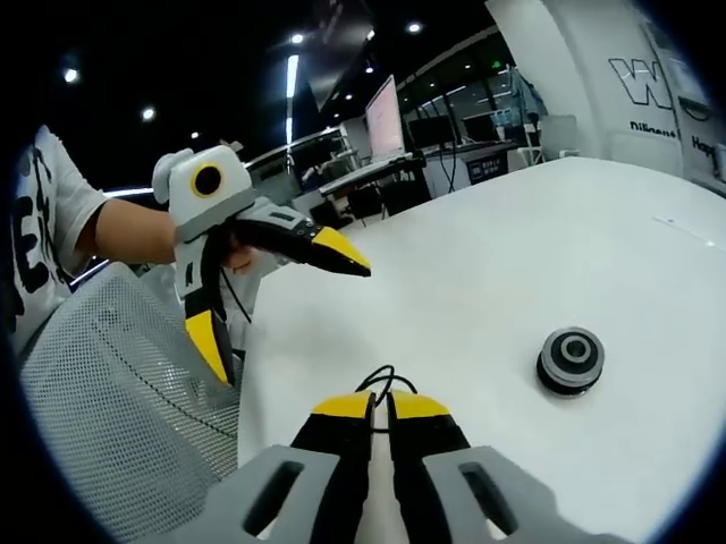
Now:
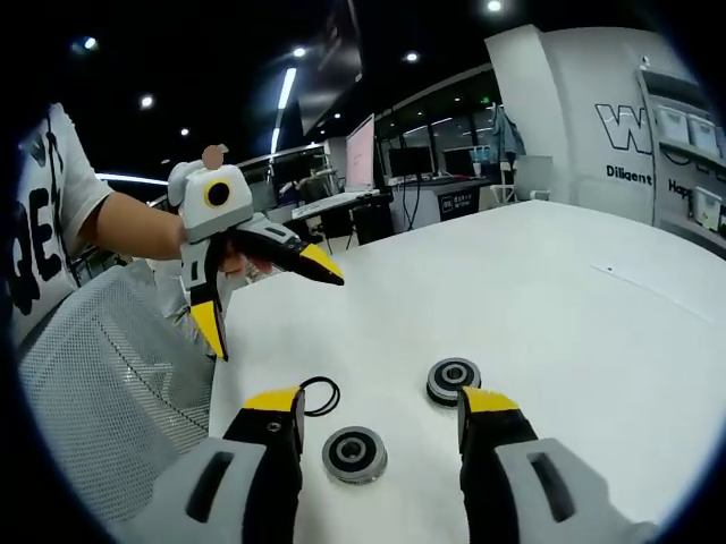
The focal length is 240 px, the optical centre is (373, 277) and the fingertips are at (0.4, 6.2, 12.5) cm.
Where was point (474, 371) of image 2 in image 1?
[597, 345]
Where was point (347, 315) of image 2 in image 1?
[387, 297]
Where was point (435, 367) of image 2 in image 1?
[549, 340]
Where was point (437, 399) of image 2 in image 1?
[552, 385]
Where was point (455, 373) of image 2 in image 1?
[576, 348]
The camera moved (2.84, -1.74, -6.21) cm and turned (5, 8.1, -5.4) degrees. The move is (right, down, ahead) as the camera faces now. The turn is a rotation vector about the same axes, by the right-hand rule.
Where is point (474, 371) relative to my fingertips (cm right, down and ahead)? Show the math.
Match in image 1: (597, 345)
Lens distortion: too large to triangulate
Depth ≈ 16.4 cm
Right of the camera ≈ 7.8 cm
Down from the camera ≈ 7.2 cm
Offset = (right, down, depth) - fingertips = (7.8, 7.2, 16.4) - (0.4, 6.2, 12.5) = (7.4, 1.0, 3.9) cm
Is that point where the fingertips would close? no
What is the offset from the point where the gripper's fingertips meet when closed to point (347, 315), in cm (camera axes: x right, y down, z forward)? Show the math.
Match in image 1: (387, 297)
Lens distortion: small
With the camera's turn undone = (387, 297) rotated by (-5, -8.1, 5.4) degrees = (350, 318)
Shift in x = 350 - 347 = 3 px, too small to triangulate
Depth ≈ 31.0 cm
Right of the camera = (x - centre x) * depth / focal length = (347 - 373) * 31.0 / 240 = -3.4 cm
Down from the camera = (y - centre y) * depth / focal length = (315 - 277) * 31.0 / 240 = 4.9 cm
Offset = (right, down, depth) - fingertips = (-3.4, 4.9, 31.0) - (0.4, 6.2, 12.5) = (-3.8, -1.3, 18.5) cm
Is that point where the fingertips would close? no
